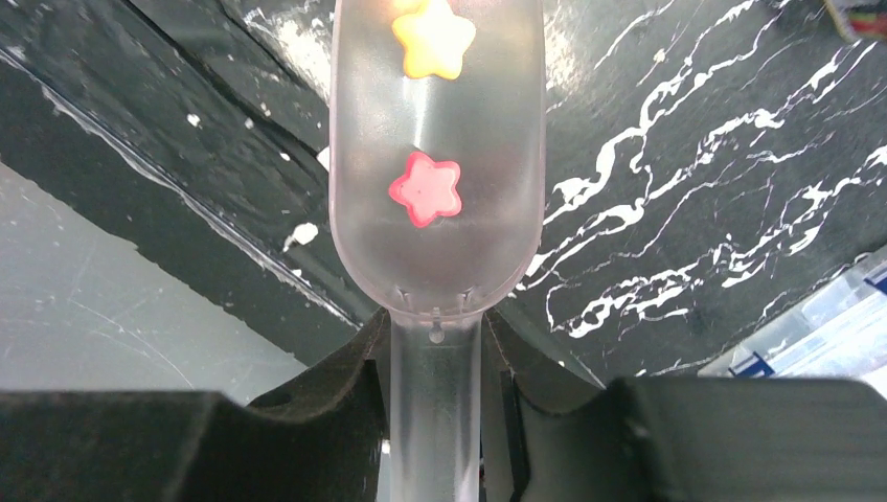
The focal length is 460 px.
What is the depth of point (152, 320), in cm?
31.6
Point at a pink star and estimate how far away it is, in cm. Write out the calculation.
Position in the image: (423, 188)
Opposite edges: (423, 152), (427, 225)
Span in the image = sqrt((427 - 423)^2 + (225 - 152)^2) = 73 px
Actual span ≈ 2.1 cm
Depth = focal length * actual span / span in the image = 460 * 2.1 / 73 = 13.2 cm
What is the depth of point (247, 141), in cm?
26.4
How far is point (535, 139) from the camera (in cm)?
12.9
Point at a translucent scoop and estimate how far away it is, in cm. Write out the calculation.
Position in the image: (438, 109)
Opposite edges: (338, 251), (533, 251)
Span in the image = 533 - 338 = 195 px
Actual span ≈ 5.3 cm
Depth = focal length * actual span / span in the image = 460 * 5.3 / 195 = 12.5 cm
